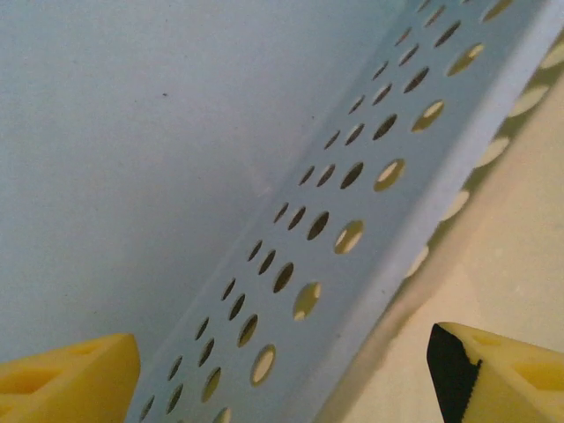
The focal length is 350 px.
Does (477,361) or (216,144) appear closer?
(477,361)

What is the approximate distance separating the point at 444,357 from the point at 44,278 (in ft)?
0.417

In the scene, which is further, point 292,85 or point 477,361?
point 292,85

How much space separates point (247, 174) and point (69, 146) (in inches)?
2.43

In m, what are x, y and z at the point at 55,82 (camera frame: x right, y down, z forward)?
(-0.074, -0.044, 0.115)

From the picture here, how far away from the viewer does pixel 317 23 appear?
0.437ft

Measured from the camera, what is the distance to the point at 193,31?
0.123 meters

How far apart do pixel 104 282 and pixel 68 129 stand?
0.179 feet

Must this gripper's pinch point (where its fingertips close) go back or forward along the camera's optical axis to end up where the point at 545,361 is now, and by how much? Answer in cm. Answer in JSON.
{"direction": "back", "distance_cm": 2.4}

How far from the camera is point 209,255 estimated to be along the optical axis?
13.1 cm

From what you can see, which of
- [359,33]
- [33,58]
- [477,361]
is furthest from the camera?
[359,33]

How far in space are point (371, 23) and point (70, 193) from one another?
13.1cm

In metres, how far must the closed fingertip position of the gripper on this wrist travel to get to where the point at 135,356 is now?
0.040

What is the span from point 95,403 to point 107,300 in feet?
0.179

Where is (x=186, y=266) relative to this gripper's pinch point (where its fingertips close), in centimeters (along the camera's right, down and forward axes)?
(-3.5, -1.4, 3.6)

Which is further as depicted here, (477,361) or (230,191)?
(230,191)

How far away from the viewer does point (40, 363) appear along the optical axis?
7.3 cm

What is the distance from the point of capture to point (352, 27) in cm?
13.7

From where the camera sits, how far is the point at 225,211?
5.14 inches

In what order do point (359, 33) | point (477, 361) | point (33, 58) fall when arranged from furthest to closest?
point (359, 33) > point (33, 58) > point (477, 361)

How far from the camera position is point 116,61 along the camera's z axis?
0.119 m

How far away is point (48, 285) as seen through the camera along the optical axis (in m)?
0.119

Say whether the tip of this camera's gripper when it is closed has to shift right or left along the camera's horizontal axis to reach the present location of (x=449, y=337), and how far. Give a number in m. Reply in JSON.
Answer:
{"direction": "right", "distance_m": 0.040}

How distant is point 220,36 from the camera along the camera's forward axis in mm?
126

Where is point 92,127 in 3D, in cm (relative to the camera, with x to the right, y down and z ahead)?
(-6.4, -2.9, 11.8)

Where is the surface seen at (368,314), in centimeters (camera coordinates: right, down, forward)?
(1.8, 2.1, 7.0)

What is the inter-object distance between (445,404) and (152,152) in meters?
0.117
